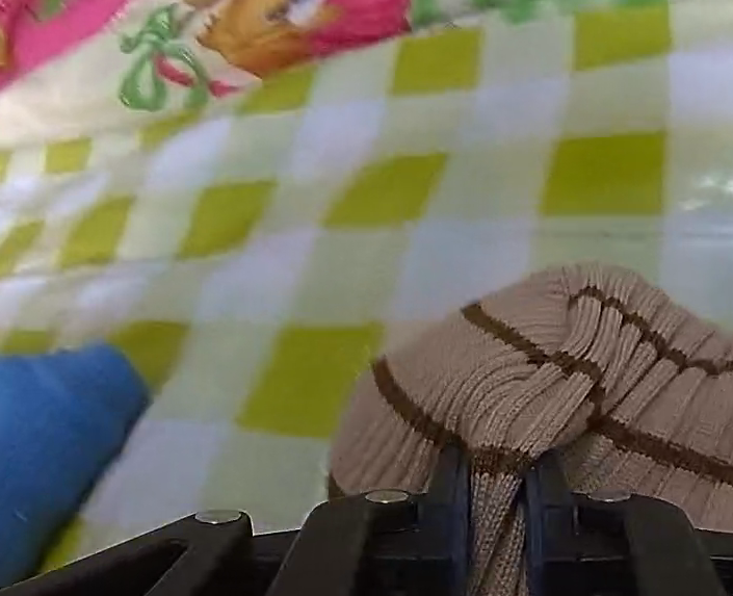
Question: Which one is more in the foreground, pixel (430,550) or pixel (166,242)?
Answer: Pixel (430,550).

Question: Pixel (452,186) and pixel (551,436): which one is nearer to the camera?
Answer: Pixel (551,436).

Question: farther from camera: pixel (159,344) or pixel (119,5)?
Answer: Pixel (119,5).

Question: Roughly how far is pixel (452,186) from pixel (166,242) in the actual scene (cm)? No need to be exact.
Answer: 19 centimeters.

Question: How far is pixel (401,202) from me, looking through this camera (cm)? No need to be exact.
Answer: 38 centimeters.

